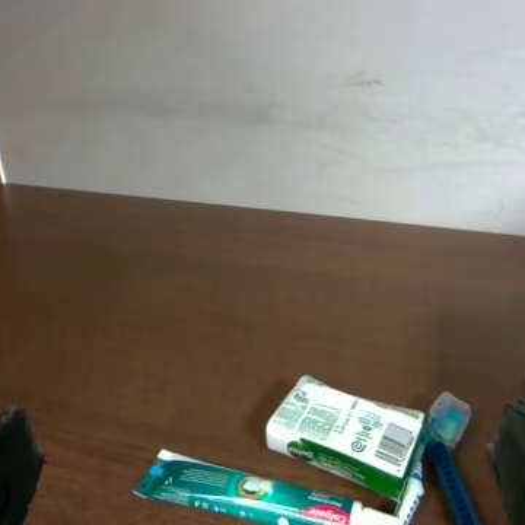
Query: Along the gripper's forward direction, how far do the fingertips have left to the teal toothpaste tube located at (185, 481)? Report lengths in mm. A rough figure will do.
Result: 115
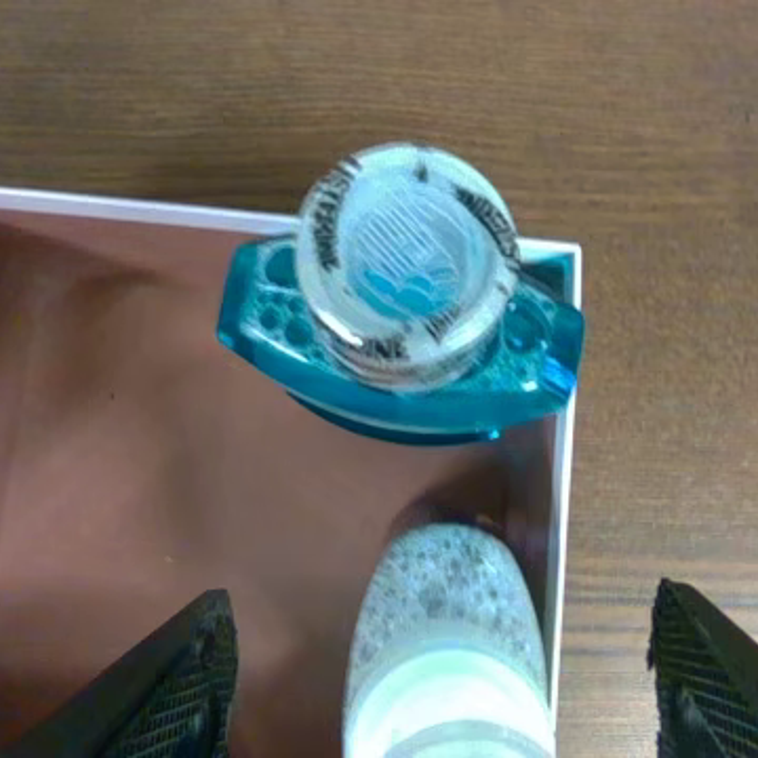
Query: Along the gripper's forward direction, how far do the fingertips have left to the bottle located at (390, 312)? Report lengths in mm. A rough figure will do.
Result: 14
